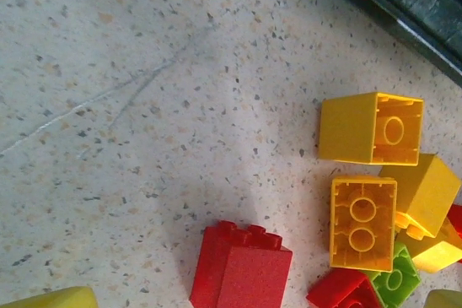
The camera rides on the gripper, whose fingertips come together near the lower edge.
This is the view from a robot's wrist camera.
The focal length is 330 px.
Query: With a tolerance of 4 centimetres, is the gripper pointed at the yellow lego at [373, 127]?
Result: Nope
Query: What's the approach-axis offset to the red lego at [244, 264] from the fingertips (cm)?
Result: 3.9 centimetres
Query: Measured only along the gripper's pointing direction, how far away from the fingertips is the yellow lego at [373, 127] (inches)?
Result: 2.8 inches
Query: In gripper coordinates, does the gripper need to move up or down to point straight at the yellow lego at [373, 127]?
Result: Up
